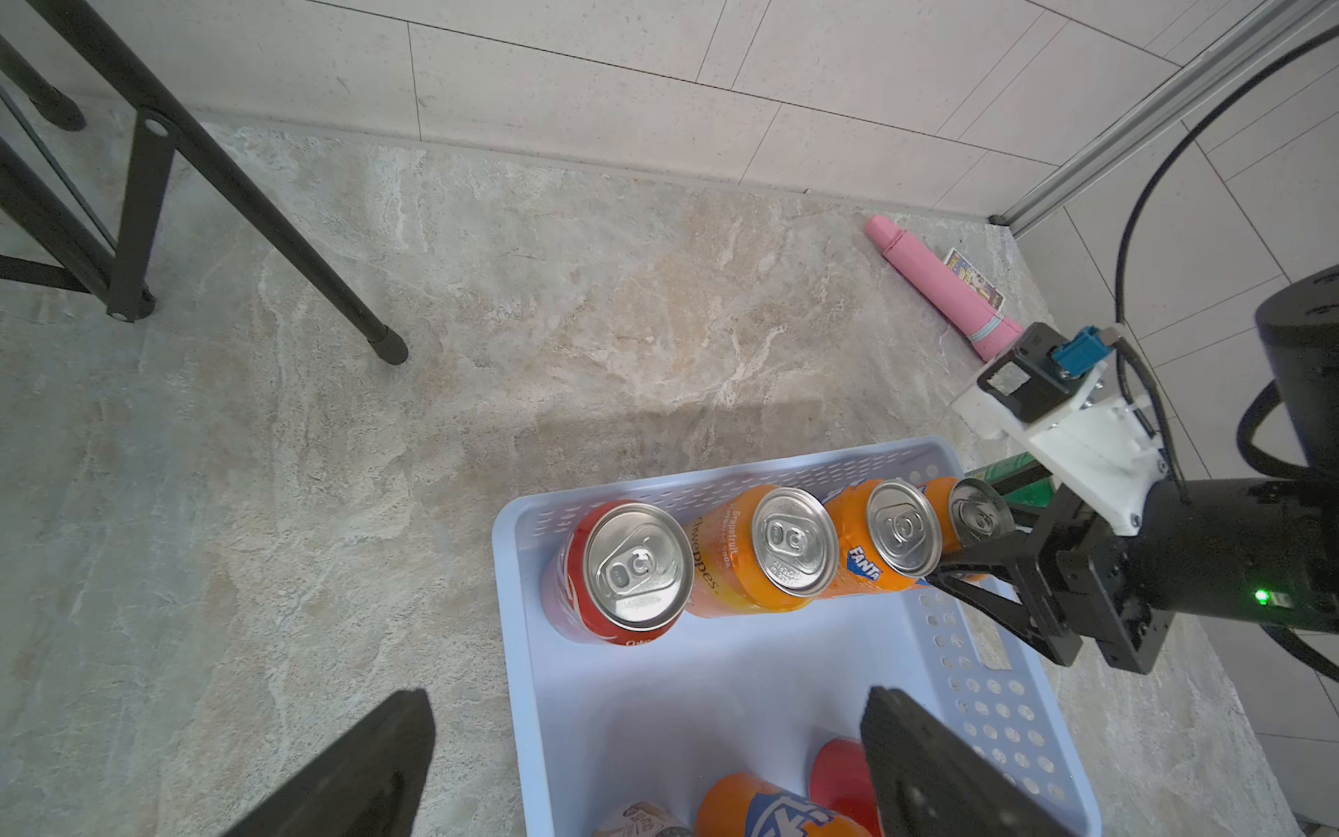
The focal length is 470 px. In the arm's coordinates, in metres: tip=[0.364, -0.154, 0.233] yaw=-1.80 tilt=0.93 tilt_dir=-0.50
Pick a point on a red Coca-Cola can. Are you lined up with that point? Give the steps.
Red Coca-Cola can: pixel (616, 585)
Going straight down, the gripper lands at: (530, 675)
Error right in the picture ≈ 0.020 m
Error up in the picture ≈ 0.036 m
Picture right, in the arm's axes = (cos(yaw), sin(yaw)) = (cos(-1.80), sin(-1.80)) = (-0.227, -0.974)
Picture up, in the arm's axes = (-sin(yaw), cos(yaw)) = (0.974, -0.227)
Move = error right * picture right + error up * picture up = 0.020 * (-0.227, -0.974) + 0.036 * (0.974, -0.227) = (0.031, -0.028) m
Target = tip + move = (0.364, -0.154) + (0.031, -0.028) = (0.395, -0.182) m
Distance to move = sqrt(0.031^2 + (-0.028)^2) = 0.042 m
Lined up (within 0.02 m)? 0.042 >= 0.02, so no
